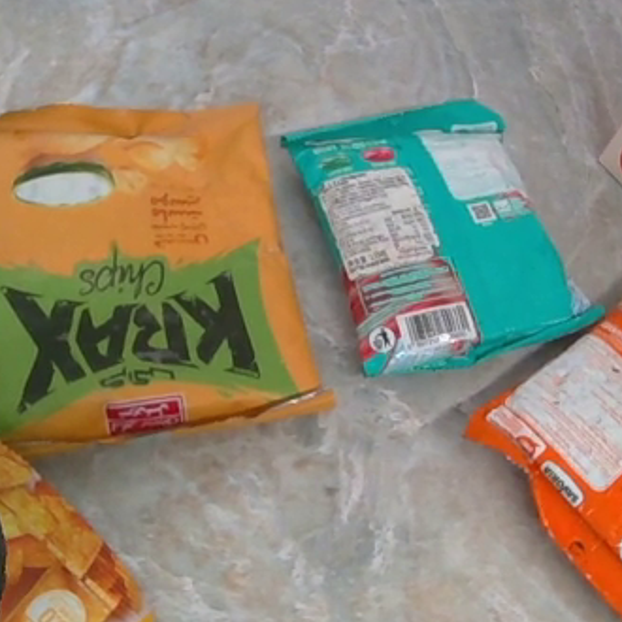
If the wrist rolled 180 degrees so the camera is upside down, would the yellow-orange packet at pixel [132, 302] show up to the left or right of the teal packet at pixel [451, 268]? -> right
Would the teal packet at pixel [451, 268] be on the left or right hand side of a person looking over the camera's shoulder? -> right
